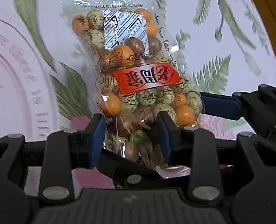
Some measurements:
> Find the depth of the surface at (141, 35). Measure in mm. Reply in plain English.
The range from the camera to the surface at (141, 35) is 179 millimeters.
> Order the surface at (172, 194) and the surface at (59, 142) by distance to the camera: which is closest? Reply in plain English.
The surface at (172, 194) and the surface at (59, 142) differ in depth, and the closer of them is the surface at (172, 194).
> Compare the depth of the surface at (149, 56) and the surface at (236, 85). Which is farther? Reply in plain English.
Between the surface at (149, 56) and the surface at (236, 85), the one lying at greater depth is the surface at (236, 85).
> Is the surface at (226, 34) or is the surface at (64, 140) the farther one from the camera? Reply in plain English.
For the surface at (226, 34) versus the surface at (64, 140), the deeper object is the surface at (226, 34).
